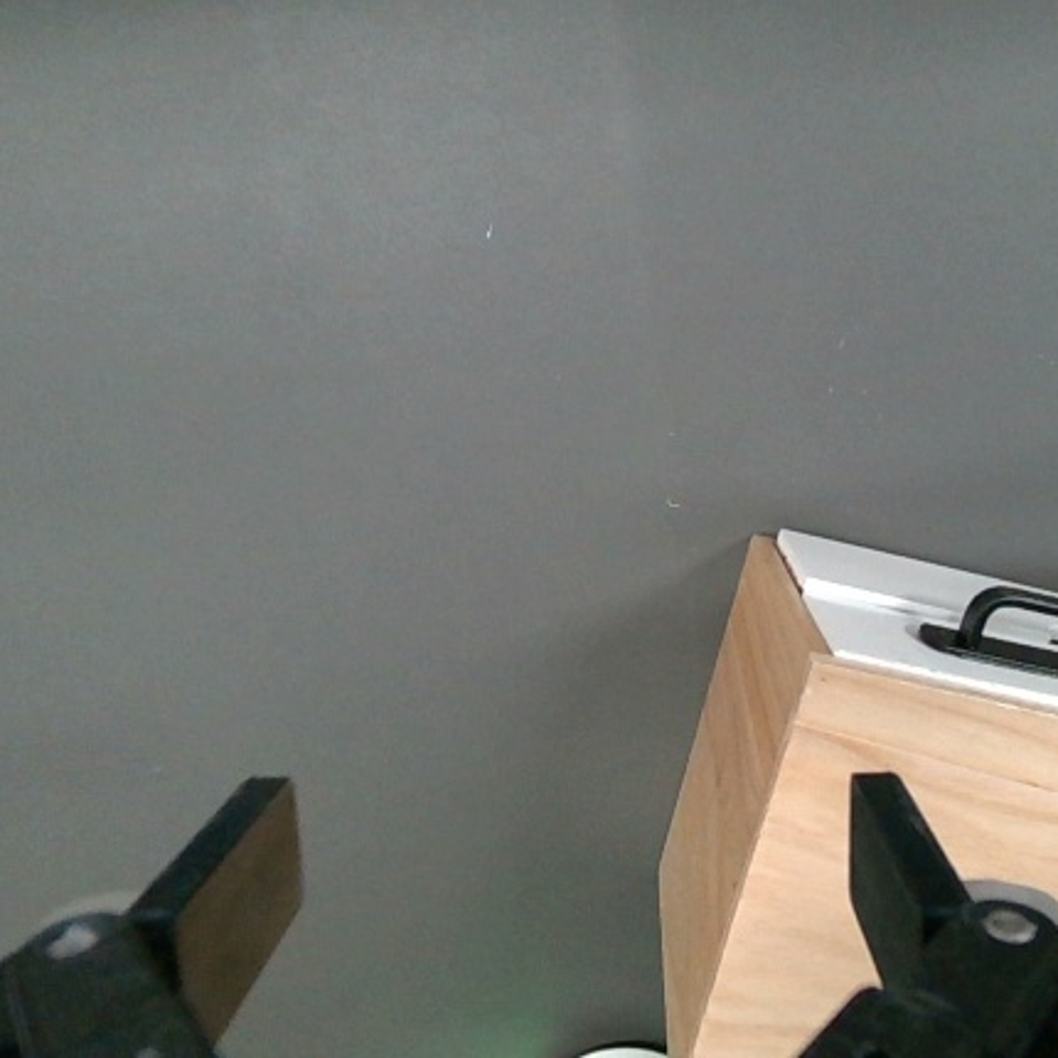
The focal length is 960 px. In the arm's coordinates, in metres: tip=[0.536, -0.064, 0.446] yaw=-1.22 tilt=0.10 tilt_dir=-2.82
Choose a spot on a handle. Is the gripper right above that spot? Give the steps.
Handle: at (1005, 596)
Going straight down, the gripper lands at: (623, 446)
Error right in the picture ≈ 0.190 m
Error up in the picture ≈ -0.055 m
Picture right, in the arm's axes = (cos(yaw), sin(yaw)) = (cos(-1.22), sin(-1.22)) = (0.344, -0.939)
Picture up, in the arm's axes = (-sin(yaw), cos(yaw)) = (0.939, 0.344)
Move = error right × picture right + error up × picture up = 0.190 × (0.344, -0.939) + (-0.055) × (0.939, 0.344) = (0.014, -0.197) m
Target = tip + move = (0.536, -0.064) + (0.014, -0.197) = (0.550, -0.261) m
Length of the move = √(0.014² + (-0.197)²) = 0.197 m
Lined up (within 0.02 m)? 0.197 ≥ 0.02, so no
